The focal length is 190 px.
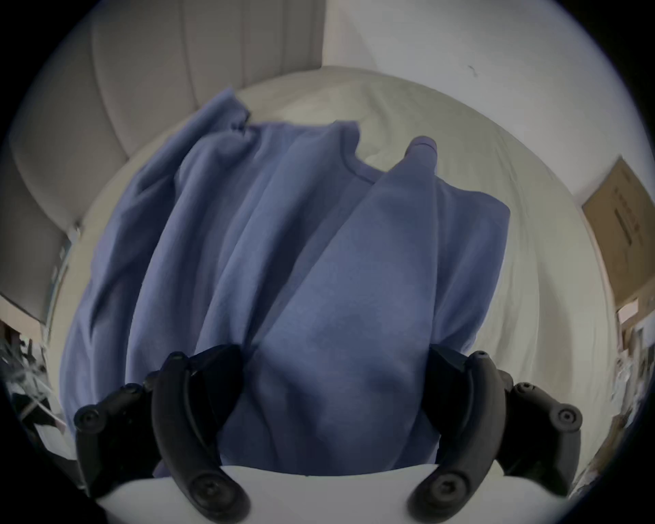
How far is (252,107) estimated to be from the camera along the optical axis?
0.158 metres

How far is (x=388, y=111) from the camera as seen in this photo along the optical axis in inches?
6.75

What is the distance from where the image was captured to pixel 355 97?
0.600 ft

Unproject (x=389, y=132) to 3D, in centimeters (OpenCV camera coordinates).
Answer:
(5.7, -12.0, 14.7)

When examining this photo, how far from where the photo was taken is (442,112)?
21.2cm

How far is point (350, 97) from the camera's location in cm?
18.1

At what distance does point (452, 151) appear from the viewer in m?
0.150

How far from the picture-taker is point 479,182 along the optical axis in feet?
0.435

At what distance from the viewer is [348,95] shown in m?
0.185

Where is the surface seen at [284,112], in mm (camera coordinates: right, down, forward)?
(-43, -151, 153)

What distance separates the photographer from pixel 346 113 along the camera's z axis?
15.7cm

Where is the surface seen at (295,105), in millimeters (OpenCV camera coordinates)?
(-34, -165, 159)
